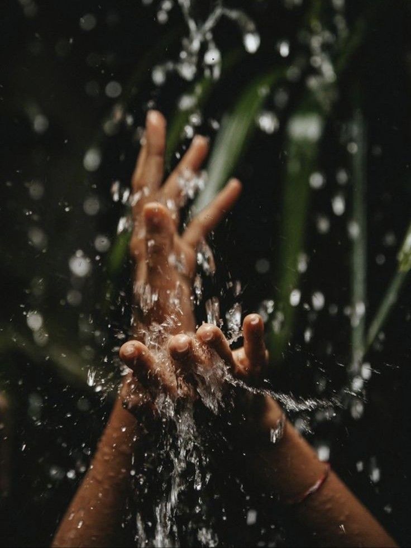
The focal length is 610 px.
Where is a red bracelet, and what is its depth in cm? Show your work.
Position in the image: (311, 488)
Opposite edges: (288, 504), (330, 467)
Apparent span = √((330 − 288)² + (504 − 467)²) = 56 px
Actual span ≈ 4.5 cm
Depth = focal length × actual span / apparent span = 610 × 4.5 / 56 = 49.0 cm
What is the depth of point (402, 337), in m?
0.633
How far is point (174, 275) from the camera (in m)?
0.550
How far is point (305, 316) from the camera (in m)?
0.685
